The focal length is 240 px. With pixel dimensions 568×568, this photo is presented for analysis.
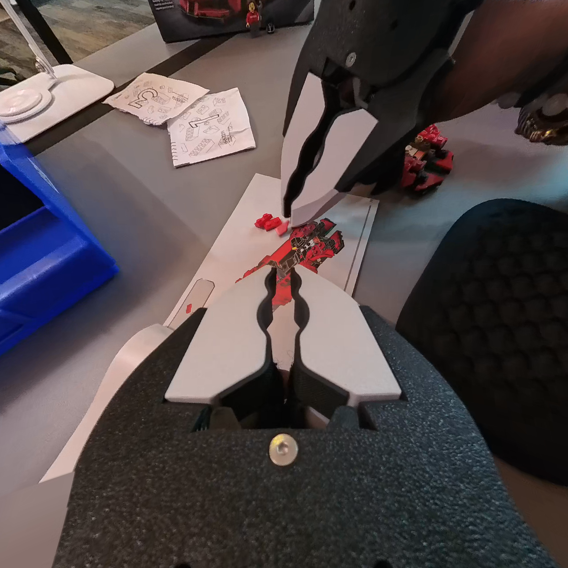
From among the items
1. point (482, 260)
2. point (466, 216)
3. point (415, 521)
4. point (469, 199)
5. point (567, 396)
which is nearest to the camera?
point (415, 521)

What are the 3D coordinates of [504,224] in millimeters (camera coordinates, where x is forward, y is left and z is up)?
(179, -166, 44)

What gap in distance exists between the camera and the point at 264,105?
308mm

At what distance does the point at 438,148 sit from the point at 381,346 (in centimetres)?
24.2

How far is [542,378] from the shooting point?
5.19 inches

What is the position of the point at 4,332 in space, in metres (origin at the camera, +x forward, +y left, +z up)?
(0.153, 0.180, -0.031)

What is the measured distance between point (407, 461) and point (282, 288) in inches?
5.77

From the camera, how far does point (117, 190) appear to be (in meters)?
0.26

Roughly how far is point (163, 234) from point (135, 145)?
0.506 ft

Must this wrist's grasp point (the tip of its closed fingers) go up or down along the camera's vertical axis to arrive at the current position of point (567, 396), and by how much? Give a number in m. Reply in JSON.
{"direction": "down", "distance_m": 0.069}

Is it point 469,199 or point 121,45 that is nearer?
point 469,199

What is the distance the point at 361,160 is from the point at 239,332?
0.382ft

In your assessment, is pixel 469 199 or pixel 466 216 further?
pixel 469 199

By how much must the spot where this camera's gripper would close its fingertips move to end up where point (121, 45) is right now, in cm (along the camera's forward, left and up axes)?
(28.4, 29.2, 42.1)

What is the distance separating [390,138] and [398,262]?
0.10 m

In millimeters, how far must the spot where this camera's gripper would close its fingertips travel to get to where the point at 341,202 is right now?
119

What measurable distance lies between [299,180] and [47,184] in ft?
0.65

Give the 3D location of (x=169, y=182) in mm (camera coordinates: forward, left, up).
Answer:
(256, 123, 109)

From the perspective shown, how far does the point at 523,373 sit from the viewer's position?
0.13m

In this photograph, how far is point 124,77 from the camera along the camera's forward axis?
0.37 metres

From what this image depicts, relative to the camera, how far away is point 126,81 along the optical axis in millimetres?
365

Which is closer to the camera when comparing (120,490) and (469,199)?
(120,490)

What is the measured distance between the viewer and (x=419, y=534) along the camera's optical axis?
0.129 feet

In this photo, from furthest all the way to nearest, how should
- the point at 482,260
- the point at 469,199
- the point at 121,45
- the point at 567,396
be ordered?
1. the point at 121,45
2. the point at 469,199
3. the point at 482,260
4. the point at 567,396

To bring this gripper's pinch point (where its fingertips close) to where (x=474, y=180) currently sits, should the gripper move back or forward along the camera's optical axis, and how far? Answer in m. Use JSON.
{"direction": "forward", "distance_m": 0.081}

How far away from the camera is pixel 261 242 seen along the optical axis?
211 mm

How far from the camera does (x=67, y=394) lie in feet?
0.54
